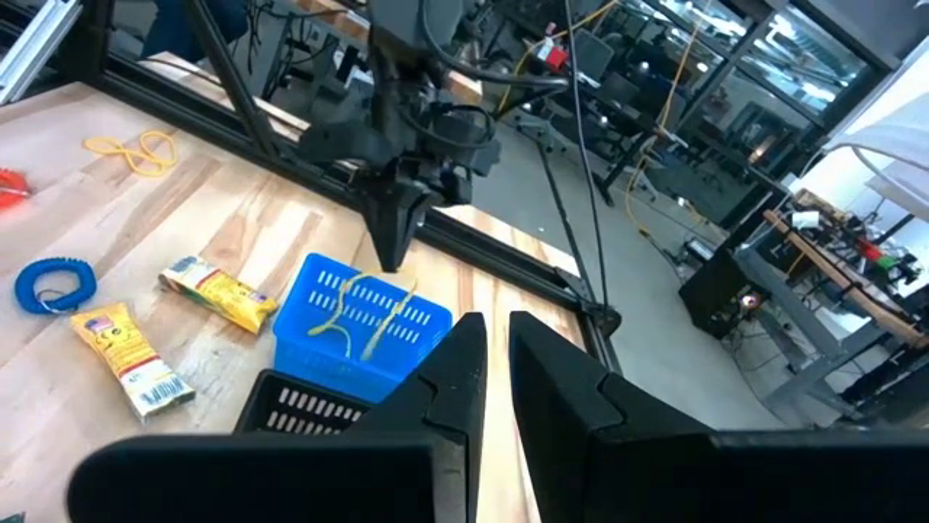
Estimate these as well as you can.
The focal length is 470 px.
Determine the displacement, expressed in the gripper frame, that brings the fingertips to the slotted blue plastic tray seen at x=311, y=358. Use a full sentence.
Shift 127 mm to the left, 144 mm down and 216 mm forward.
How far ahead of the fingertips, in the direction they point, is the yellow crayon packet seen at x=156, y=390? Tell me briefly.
Approximately 166 mm.
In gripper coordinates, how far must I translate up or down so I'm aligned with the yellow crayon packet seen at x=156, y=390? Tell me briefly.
You'd move 138 mm down.
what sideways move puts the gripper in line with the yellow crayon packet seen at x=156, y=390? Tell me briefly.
216 mm to the left, roughly.
